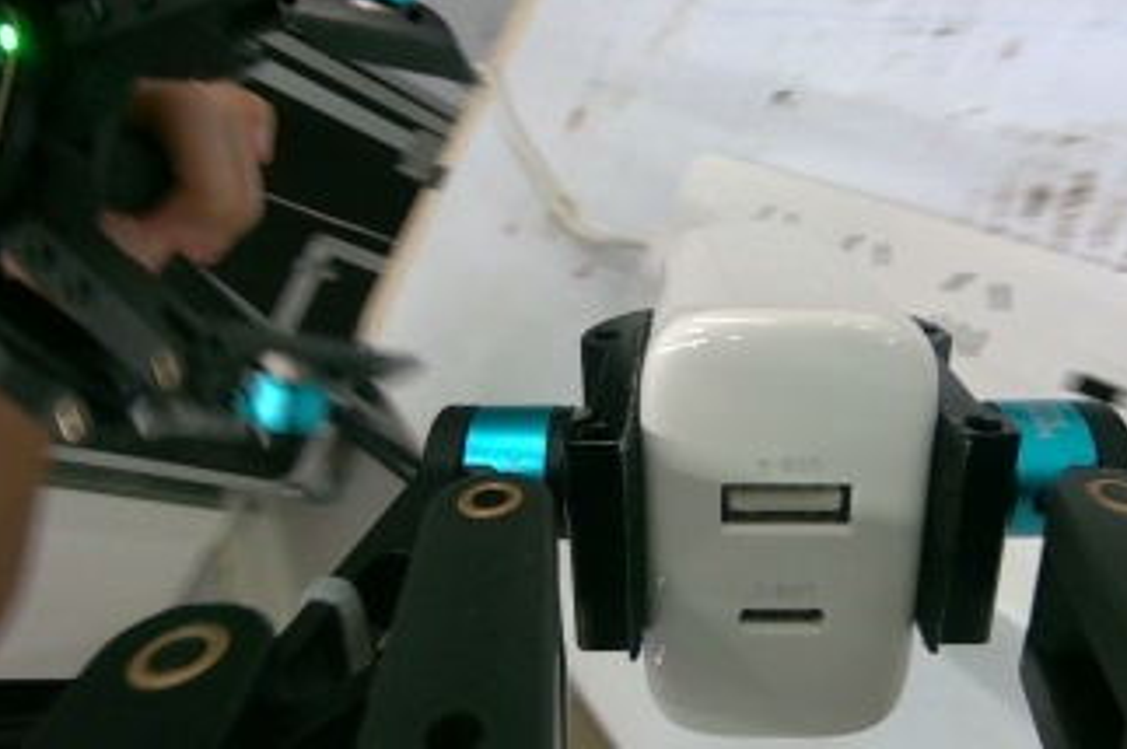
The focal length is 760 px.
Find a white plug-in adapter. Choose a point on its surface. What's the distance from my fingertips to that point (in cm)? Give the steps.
Where the fingertips would meet: pixel (738, 372), depth ~ 11.2 cm
White plug-in adapter: pixel (789, 365), depth ~ 7.6 cm
Forward = object depth - fingertip depth = 7.6 - 11.2 = -3.6 cm
Right of the fingertips ~ 0.2 cm
Down from the fingertips ~ -0.3 cm
Total distance = sqrt(forward**2 + right**2 + down**2) = sqrt((-3.6)**2 + 0.2**2 + (-0.3)**2) = 3.6 cm
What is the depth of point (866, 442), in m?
0.078
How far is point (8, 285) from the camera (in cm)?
16.2
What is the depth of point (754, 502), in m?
0.081
